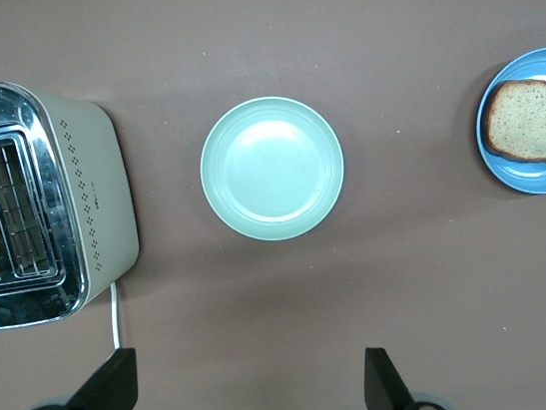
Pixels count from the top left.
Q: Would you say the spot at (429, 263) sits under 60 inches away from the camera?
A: Yes.
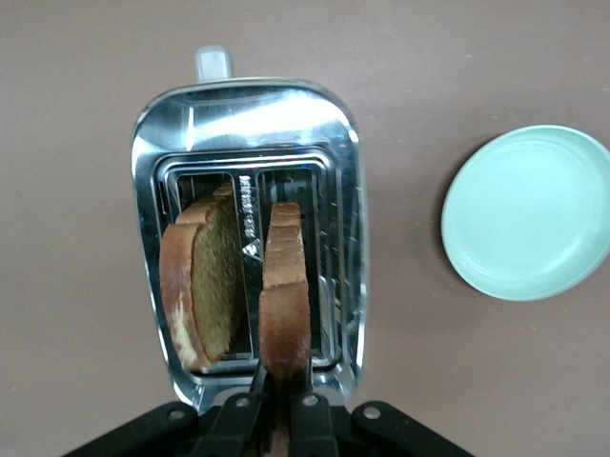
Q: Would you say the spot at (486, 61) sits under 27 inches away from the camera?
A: Yes.
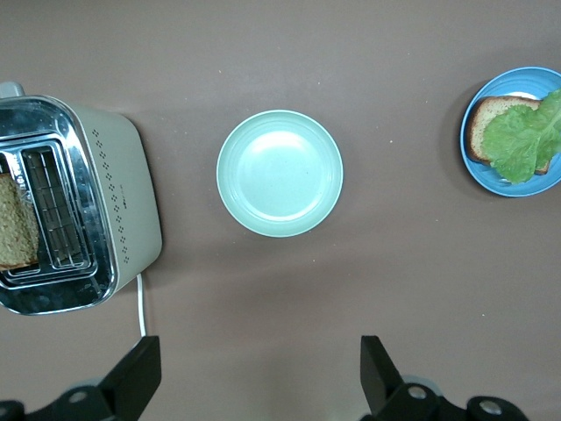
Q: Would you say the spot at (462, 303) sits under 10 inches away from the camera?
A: No.
